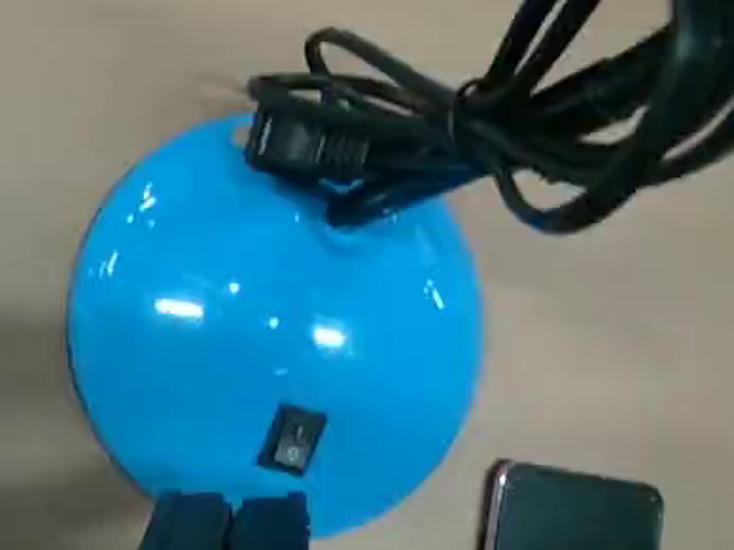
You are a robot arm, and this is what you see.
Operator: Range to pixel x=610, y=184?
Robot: 101mm.
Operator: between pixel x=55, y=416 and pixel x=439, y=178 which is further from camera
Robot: Pixel x=55, y=416.
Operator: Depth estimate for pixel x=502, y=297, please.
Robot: 276mm.
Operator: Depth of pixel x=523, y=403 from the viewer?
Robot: 275mm.
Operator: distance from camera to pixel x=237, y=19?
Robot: 246mm.
